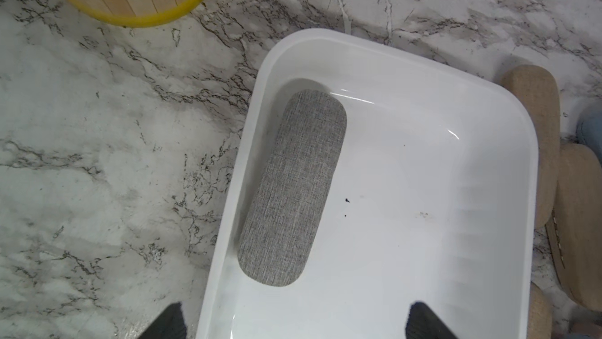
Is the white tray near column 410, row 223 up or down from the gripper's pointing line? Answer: down
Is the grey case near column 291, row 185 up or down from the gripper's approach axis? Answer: down
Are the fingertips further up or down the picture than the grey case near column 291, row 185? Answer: down
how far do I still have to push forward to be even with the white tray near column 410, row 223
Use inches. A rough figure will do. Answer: around 7 inches
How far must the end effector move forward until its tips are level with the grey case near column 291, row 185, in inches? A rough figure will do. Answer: around 6 inches
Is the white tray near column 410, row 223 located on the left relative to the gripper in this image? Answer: no
